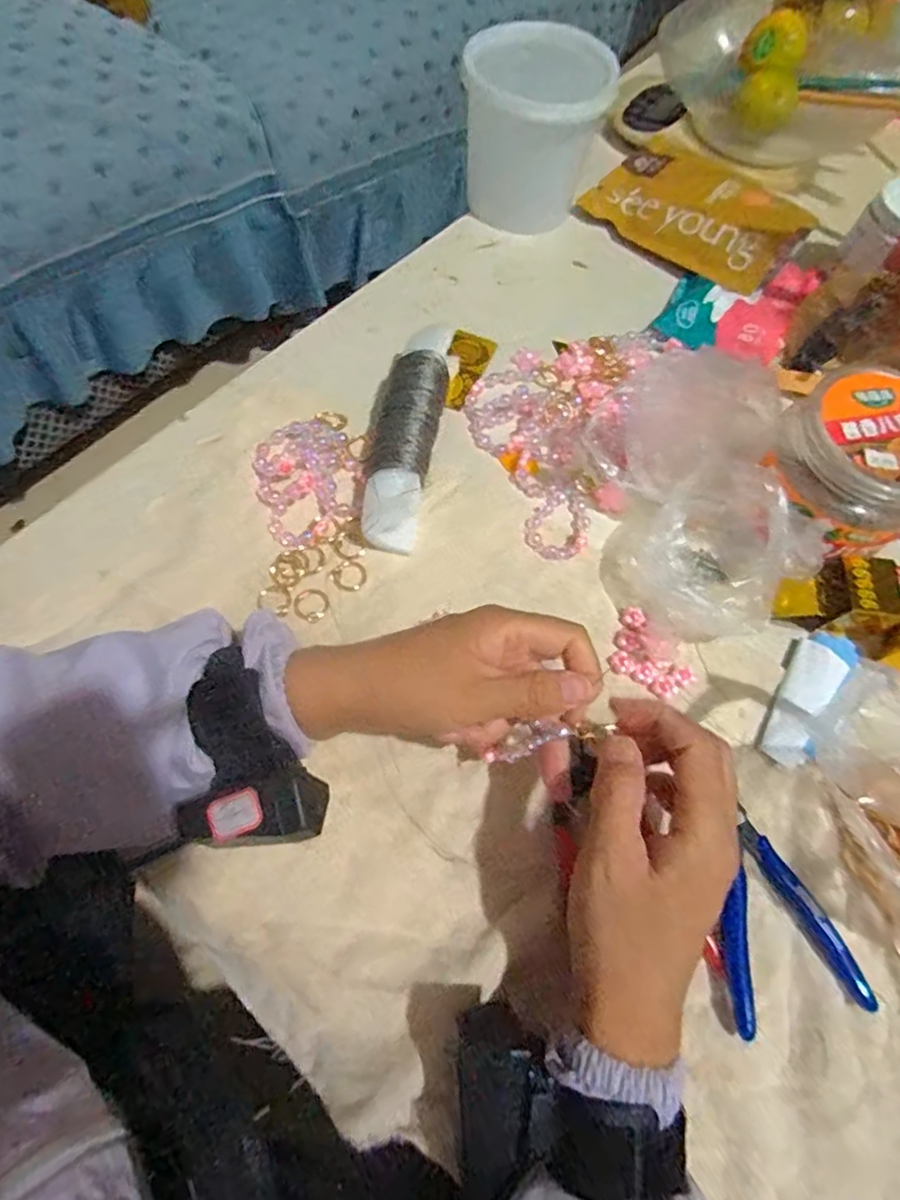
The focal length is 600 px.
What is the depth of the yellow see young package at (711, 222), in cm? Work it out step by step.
Endpoints: (610, 172), (781, 263)
True size: about 18.2 cm
Size in the image = sqrt((781 - 610)^2 + (263 - 172)^2) = 194 px
Depth = focal length * true size / size in the image = 600 * 18.2 / 194 = 56.3 cm
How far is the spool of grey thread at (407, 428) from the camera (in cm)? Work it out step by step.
Endpoints: (429, 328), (378, 550)
True size: about 16.6 cm
Size in the image = sqrt((429 - 378)^2 + (550 - 328)^2) = 228 px
Depth = focal length * true size / size in the image = 600 * 16.6 / 228 = 43.7 cm
